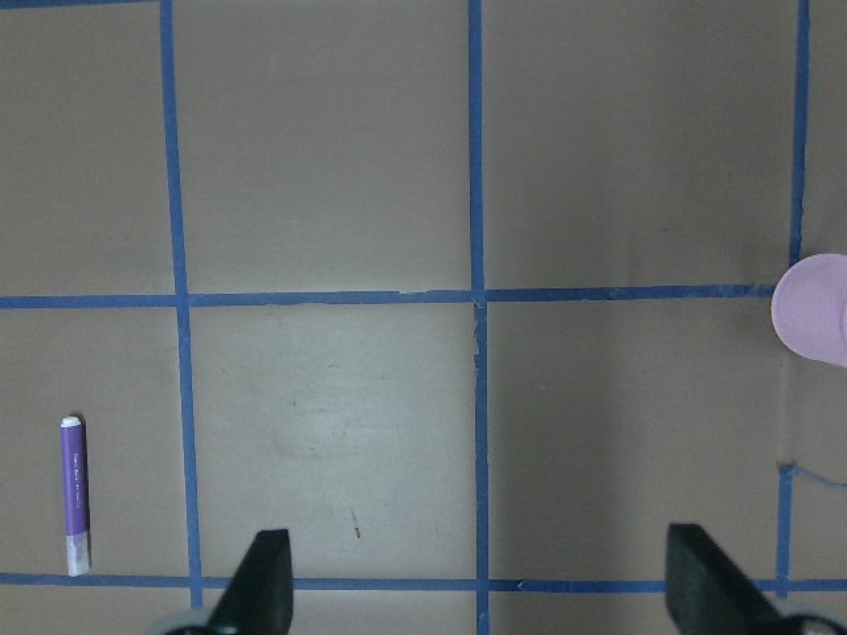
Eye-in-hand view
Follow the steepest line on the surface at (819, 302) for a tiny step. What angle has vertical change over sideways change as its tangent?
85 deg
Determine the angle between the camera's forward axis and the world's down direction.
8 deg
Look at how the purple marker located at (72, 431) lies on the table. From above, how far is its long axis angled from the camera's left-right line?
89 deg
